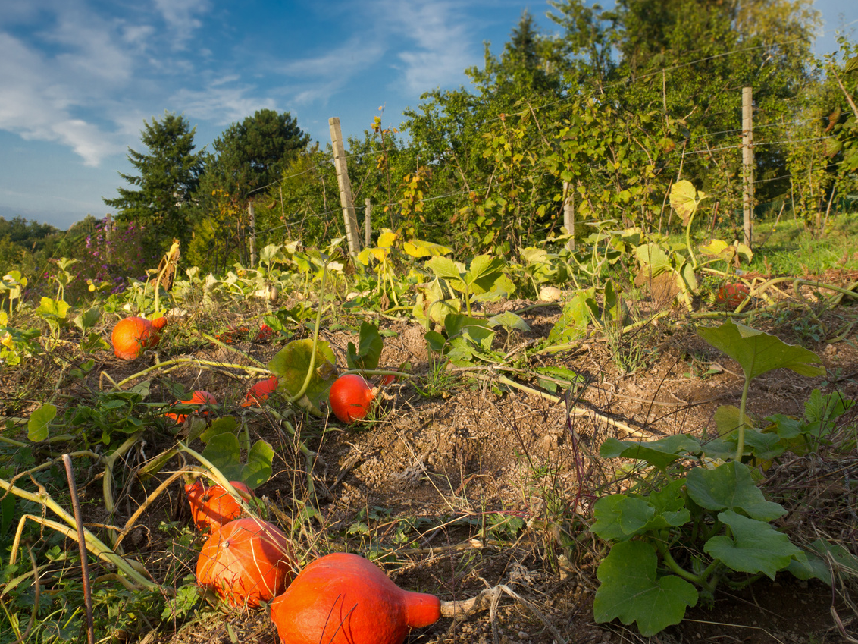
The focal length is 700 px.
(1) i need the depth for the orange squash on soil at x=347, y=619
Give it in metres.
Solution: 0.985m
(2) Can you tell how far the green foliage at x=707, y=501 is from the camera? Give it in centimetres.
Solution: 99.7cm
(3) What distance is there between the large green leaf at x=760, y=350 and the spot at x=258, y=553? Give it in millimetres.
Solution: 881mm
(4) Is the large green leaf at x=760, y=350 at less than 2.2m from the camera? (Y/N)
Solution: Y
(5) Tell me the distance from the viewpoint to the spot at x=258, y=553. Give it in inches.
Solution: 46.4in
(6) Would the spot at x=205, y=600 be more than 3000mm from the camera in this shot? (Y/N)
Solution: N
